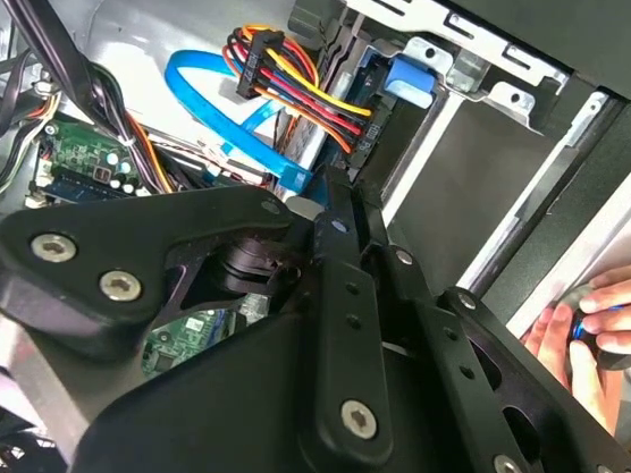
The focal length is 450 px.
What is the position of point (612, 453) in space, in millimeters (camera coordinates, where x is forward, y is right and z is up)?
(87, 57, -41)

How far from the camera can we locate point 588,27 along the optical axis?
5.30 inches

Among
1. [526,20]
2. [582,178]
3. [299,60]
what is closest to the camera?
[526,20]

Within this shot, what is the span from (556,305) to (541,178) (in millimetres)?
285

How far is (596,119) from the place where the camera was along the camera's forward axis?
15.3cm

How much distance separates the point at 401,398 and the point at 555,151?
0.12m

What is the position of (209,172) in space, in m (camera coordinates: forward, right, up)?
(0.272, -0.064, 0.039)

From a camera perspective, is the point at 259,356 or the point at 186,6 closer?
the point at 259,356

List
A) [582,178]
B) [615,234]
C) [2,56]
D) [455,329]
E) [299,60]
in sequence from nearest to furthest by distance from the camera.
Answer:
[455,329] → [582,178] → [299,60] → [2,56] → [615,234]

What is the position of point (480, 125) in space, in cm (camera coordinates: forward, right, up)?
(25.1, 9.3, 6.3)

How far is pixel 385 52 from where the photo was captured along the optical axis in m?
0.15

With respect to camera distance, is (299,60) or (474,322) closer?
(474,322)

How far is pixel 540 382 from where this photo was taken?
0.10m

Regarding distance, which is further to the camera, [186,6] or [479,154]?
[186,6]

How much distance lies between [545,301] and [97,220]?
42.1cm

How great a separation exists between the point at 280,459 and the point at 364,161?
0.421 ft

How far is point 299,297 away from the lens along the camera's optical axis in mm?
96

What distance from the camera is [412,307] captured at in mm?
102

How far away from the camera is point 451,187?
262 millimetres

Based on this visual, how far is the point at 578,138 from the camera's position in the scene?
157mm

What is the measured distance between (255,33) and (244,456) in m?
0.14

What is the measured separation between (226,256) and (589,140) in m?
0.13

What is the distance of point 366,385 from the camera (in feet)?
0.23
